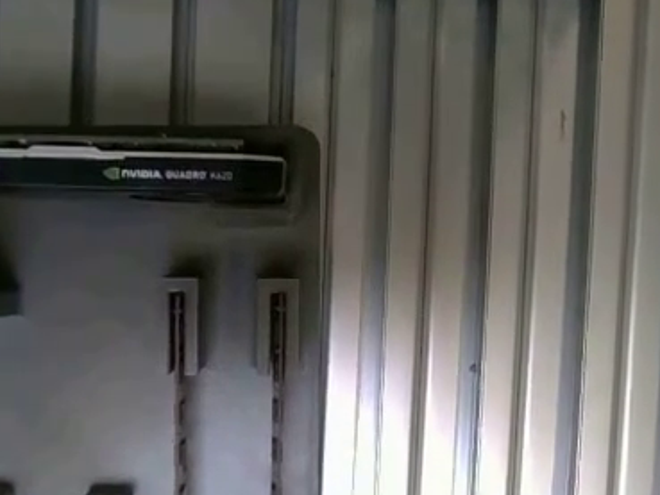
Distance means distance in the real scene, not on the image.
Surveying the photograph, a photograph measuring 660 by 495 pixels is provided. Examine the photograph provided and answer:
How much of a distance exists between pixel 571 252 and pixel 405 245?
0.07m

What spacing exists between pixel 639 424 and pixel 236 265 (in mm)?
172

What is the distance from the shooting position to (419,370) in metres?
0.28

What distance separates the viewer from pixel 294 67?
281 millimetres

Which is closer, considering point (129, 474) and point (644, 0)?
point (129, 474)

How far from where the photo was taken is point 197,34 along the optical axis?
0.28 meters

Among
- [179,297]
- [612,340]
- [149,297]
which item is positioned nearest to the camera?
[179,297]

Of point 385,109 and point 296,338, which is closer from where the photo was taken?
point 296,338

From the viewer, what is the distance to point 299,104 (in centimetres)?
28.0

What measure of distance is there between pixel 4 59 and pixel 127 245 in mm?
89

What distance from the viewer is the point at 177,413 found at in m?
0.25

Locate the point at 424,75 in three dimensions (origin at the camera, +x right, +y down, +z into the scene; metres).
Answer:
(0.036, -0.066, 0.285)

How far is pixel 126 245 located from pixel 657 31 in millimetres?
221

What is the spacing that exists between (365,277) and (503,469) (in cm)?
9.4

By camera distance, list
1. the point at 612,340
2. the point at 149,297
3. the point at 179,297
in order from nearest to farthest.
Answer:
the point at 179,297, the point at 149,297, the point at 612,340

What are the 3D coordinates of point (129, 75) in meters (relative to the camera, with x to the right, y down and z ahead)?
(-0.078, -0.067, 0.276)

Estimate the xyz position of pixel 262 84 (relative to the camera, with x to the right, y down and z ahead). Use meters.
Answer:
(-0.027, -0.063, 0.279)

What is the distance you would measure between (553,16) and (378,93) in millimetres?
74

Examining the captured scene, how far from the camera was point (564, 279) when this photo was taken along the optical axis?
0.942ft

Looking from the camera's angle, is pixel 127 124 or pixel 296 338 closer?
pixel 296 338

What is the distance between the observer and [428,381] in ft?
0.92

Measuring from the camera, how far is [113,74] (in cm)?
27.5

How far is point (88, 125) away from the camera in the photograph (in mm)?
274
